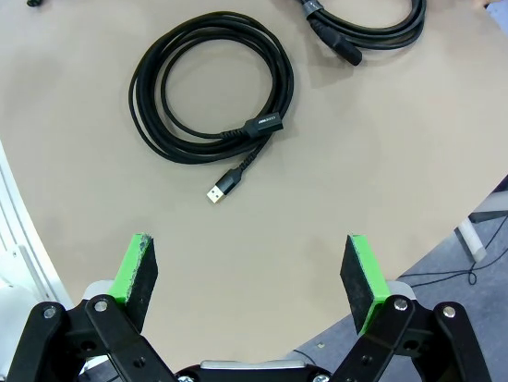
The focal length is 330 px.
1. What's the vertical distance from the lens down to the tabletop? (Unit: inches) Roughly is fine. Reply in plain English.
It's 12 inches up.
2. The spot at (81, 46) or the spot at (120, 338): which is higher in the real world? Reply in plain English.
The spot at (120, 338) is higher.
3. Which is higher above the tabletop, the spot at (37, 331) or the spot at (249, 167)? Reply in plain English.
The spot at (37, 331) is higher.
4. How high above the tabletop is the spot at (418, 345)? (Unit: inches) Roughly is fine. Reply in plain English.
Its height is 8 inches.
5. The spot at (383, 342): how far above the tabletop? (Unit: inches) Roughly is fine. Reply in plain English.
Its height is 9 inches.
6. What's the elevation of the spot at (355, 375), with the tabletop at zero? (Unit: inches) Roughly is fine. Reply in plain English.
Its height is 9 inches.
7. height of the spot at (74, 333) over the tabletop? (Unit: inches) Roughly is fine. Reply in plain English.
It's 9 inches up.
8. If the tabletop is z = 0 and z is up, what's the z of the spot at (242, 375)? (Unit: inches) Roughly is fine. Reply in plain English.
Its height is 9 inches.
